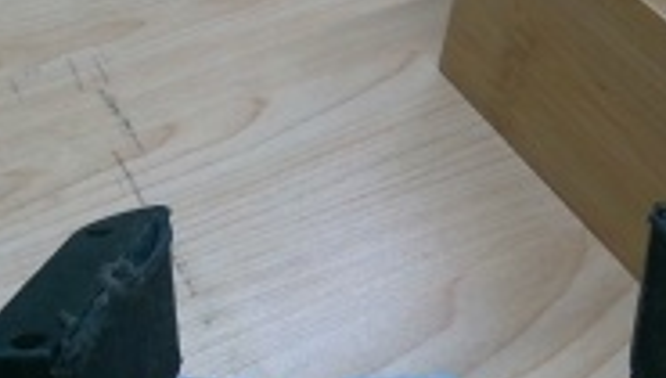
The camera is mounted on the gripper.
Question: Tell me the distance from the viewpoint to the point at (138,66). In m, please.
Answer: ~0.286 m.

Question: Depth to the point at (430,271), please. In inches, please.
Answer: ~9.1 in.

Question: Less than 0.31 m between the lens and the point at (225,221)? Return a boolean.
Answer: True

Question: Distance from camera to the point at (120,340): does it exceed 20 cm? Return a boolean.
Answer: False

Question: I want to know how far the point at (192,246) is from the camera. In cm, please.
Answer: ~23.2 cm.

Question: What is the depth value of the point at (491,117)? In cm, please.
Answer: ~27.5 cm.

